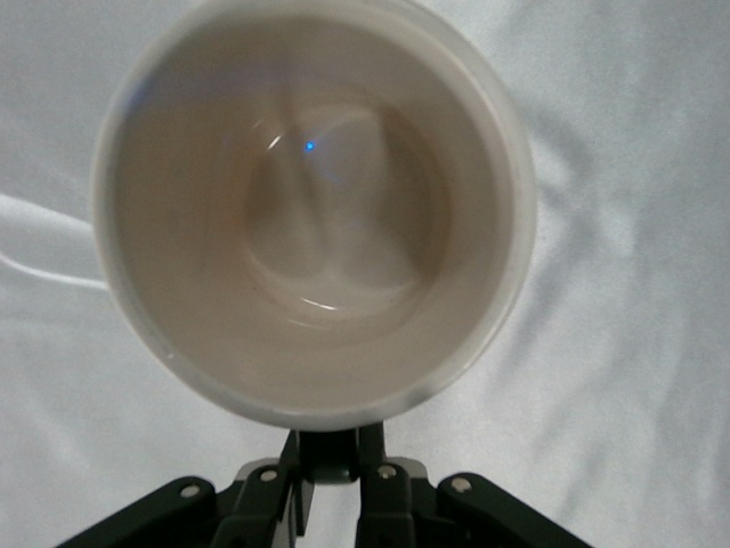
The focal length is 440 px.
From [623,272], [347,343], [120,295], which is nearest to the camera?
[120,295]

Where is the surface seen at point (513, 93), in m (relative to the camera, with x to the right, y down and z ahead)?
(0.060, -0.076, 0.181)

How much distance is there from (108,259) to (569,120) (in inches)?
7.00

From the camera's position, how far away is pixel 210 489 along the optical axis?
0.362ft

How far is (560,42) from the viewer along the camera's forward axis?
0.180 m

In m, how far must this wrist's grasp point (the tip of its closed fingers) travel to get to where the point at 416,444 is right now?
0.050

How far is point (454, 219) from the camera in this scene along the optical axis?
160 mm

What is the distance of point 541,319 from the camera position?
0.195m

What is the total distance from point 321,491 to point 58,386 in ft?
0.396

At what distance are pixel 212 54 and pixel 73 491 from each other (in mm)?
190

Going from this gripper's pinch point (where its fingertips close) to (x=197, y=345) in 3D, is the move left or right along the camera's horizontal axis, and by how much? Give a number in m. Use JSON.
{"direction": "left", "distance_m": 0.031}

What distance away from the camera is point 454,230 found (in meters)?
0.159

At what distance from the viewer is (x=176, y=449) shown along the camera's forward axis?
0.623ft

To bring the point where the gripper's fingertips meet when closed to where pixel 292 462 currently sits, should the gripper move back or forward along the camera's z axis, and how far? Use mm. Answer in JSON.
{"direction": "back", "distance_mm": 38}

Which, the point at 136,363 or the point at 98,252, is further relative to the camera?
the point at 136,363

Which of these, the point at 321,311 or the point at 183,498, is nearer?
the point at 183,498

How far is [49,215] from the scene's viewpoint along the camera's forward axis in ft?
0.577

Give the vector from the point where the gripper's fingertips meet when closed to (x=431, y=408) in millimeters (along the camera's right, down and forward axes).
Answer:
(39, -1, 32)

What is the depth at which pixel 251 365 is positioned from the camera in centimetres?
11.5

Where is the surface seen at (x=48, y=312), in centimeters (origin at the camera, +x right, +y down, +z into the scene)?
(-13.2, 1.5, 18.0)

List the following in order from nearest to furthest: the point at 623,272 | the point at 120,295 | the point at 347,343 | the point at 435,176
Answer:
the point at 120,295, the point at 347,343, the point at 435,176, the point at 623,272

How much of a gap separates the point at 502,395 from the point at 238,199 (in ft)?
0.461

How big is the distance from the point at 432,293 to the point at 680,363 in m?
0.134

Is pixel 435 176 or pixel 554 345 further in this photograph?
pixel 554 345

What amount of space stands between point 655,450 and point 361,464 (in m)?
0.162

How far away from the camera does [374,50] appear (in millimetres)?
118

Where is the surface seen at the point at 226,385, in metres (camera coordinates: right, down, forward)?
(-0.032, 0.025, 0.101)
